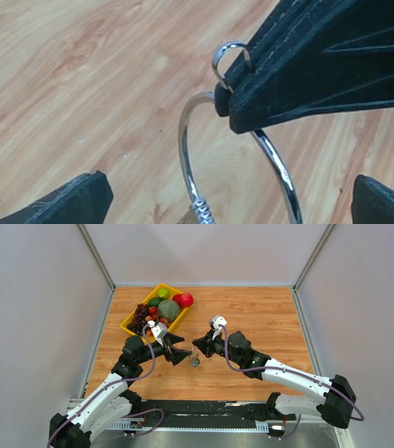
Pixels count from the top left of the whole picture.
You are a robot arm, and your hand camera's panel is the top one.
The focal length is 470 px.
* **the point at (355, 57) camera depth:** 15.5 centimeters
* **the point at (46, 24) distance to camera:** 50.5 centimeters
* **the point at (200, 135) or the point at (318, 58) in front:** the point at (318, 58)
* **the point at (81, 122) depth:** 43.8 centimeters
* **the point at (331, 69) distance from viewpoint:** 15.4 centimeters
